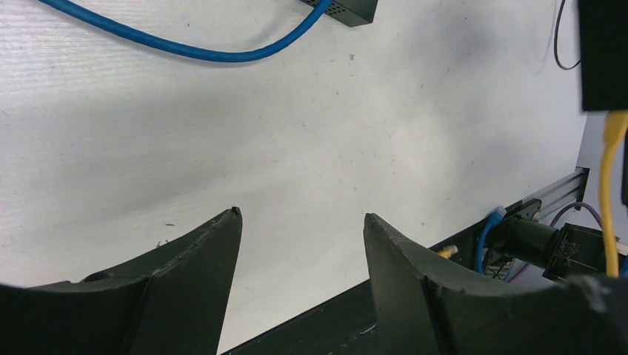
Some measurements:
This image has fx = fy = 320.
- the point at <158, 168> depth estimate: 20 centimeters
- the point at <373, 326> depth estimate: 36 centimeters
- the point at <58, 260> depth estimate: 18 centimeters
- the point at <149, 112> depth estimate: 19 centimeters
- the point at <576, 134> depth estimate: 58 centimeters
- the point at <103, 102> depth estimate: 17 centimeters
